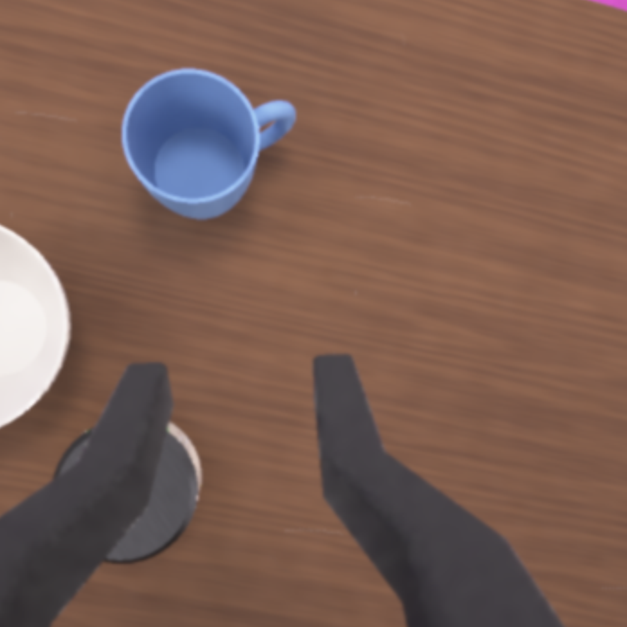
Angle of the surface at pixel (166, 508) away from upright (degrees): 90
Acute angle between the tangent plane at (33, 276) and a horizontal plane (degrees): 56
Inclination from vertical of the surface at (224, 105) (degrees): 3
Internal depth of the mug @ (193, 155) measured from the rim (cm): 6
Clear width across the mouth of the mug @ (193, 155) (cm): 7
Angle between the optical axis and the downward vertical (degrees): 8
